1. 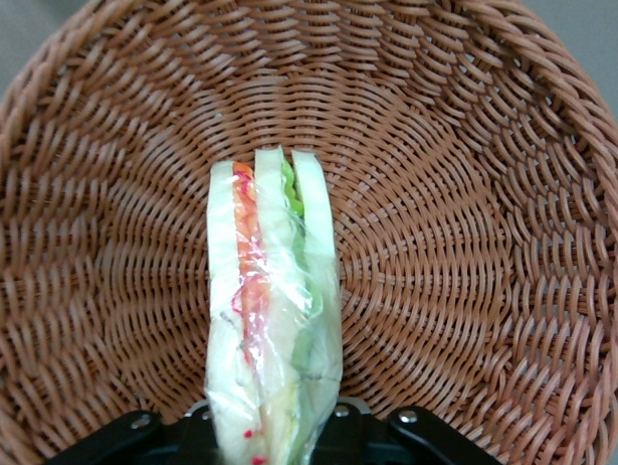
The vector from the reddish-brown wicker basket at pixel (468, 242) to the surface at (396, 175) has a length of 5.0 cm.
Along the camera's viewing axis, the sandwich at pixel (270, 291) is 13.5 cm out.
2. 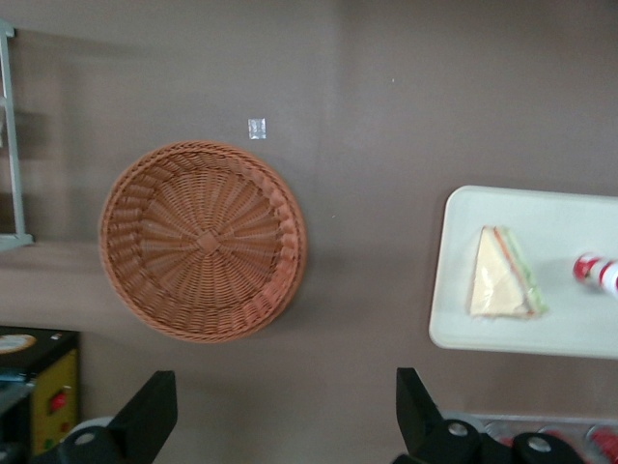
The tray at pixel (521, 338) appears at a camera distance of 62.7 cm.
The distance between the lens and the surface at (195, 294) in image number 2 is 58.8 cm.
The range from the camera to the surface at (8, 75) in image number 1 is 22.1 cm.
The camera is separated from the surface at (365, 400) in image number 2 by 63.8 cm.
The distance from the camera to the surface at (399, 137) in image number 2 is 57.3 cm.
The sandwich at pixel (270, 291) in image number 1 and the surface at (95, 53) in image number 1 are 13.3 cm apart.
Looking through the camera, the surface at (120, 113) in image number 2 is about 55.7 cm away.
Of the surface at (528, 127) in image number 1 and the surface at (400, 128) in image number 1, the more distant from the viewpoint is the surface at (400, 128) in image number 1.
